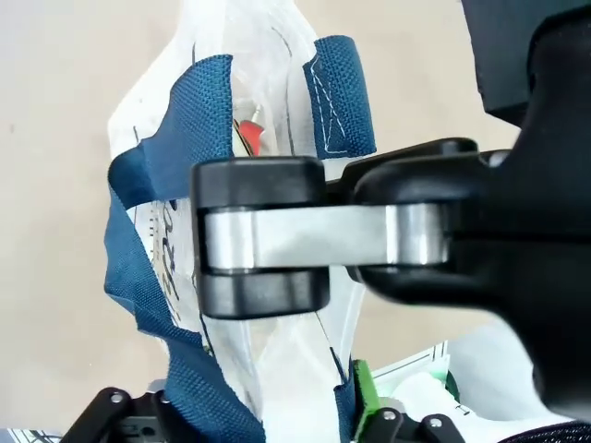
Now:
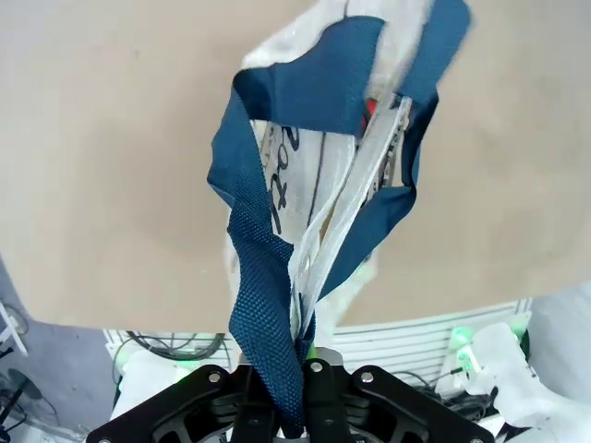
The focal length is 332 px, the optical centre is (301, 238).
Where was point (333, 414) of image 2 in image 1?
on the gripper
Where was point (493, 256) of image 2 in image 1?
hidden
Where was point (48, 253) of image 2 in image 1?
out of view
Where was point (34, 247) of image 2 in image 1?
out of view
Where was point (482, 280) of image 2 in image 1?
hidden
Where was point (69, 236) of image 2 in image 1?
out of view
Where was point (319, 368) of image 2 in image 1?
on the gripper
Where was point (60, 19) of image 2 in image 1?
out of view
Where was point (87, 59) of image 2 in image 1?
out of view
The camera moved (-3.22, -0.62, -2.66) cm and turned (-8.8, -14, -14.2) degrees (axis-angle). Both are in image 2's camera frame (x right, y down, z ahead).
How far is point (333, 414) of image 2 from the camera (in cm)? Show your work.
Match in image 1: it moves with the camera, so can't triangulate
Depth: about 8.0 cm
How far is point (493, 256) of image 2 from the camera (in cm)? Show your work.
Match in image 1: hidden, so can't triangulate
Depth: about 47.1 cm
